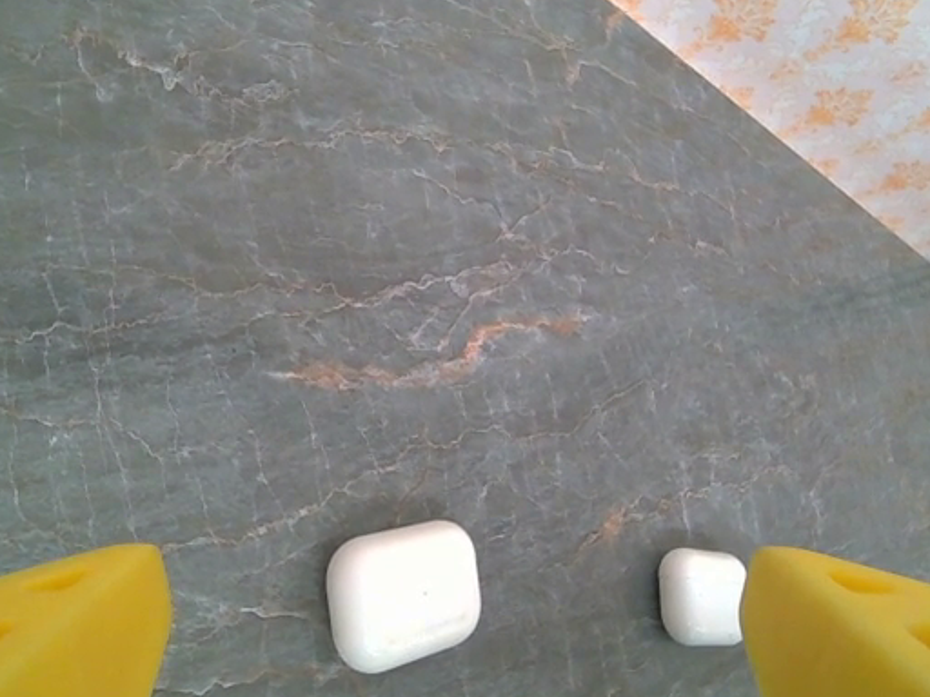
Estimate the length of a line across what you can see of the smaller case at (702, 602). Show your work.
Real size ≈ 4.3 cm
Opposite edges: (702, 550), (702, 645)
Apparent size = 645 - 550 = 95 px
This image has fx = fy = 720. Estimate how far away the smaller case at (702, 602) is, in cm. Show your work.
Depth = focal length × real size / apparent size = 720 × 4.3 / 95 = 32.6 cm
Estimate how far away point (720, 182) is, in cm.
50.6
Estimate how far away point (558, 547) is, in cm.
31.9
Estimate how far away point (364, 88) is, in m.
0.320
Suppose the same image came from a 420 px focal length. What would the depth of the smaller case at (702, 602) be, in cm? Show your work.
Depth = focal length × real size / apparent size = 420 × 4.3 / 95 = 19.0 cm
